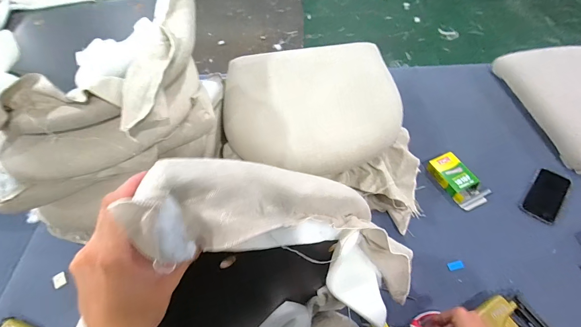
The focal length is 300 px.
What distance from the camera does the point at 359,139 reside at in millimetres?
655

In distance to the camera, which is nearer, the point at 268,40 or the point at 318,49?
the point at 318,49

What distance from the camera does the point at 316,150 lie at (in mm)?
653

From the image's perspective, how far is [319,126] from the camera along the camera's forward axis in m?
0.671

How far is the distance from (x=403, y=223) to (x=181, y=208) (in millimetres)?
654

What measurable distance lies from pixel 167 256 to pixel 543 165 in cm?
98.4

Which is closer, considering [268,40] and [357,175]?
[357,175]

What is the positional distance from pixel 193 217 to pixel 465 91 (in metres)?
1.078

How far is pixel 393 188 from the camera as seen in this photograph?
0.669 meters

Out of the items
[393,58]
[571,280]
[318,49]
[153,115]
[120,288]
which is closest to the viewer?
[120,288]

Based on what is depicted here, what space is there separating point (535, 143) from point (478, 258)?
410 mm

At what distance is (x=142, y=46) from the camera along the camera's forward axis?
1.706 ft

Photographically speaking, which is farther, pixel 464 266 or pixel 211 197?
pixel 464 266

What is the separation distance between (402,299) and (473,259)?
0.897 ft

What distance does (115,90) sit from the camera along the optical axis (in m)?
0.497

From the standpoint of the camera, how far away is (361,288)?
495 mm

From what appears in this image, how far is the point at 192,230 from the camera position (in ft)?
0.838

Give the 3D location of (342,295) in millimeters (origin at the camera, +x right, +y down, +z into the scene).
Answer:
(82, 209, 480)

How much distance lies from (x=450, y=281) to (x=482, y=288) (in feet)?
0.218

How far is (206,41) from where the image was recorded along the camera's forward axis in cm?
269.1

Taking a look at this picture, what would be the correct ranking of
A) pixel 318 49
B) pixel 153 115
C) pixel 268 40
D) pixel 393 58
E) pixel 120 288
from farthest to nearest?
1. pixel 268 40
2. pixel 393 58
3. pixel 318 49
4. pixel 153 115
5. pixel 120 288

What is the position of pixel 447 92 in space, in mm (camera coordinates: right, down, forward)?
(553, -251, 1075)

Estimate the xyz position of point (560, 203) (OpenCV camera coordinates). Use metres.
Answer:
(0.689, 0.101, 0.777)
